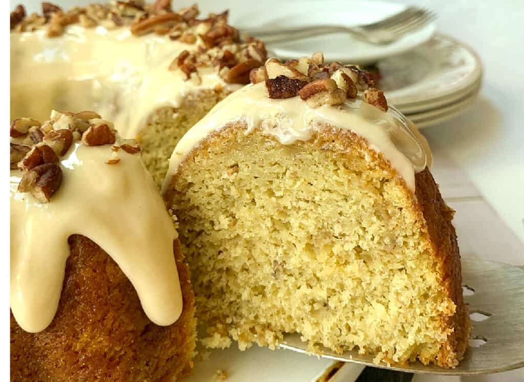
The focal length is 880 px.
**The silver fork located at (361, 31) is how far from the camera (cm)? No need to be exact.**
The silver fork located at (361, 31) appears at a camera distance of 60 cm.

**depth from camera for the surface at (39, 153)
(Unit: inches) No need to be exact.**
The surface at (39, 153) is at a depth of 12 in.

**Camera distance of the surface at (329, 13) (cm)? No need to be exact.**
The surface at (329, 13) appears at a camera distance of 66 cm.

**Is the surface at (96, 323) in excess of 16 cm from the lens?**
yes

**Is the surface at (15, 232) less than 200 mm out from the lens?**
no

